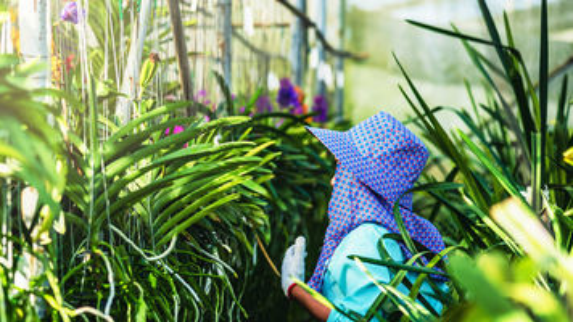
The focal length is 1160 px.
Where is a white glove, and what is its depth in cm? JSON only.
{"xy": [293, 264], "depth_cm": 324.1}
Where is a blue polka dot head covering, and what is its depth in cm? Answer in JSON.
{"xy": [374, 184], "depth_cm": 310.2}
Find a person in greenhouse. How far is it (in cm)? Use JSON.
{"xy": [362, 232], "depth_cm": 305.4}
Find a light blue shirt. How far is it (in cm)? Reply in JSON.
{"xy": [359, 301], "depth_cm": 291.9}
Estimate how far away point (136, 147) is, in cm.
270.4
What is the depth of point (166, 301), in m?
2.615
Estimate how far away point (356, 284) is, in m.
2.944
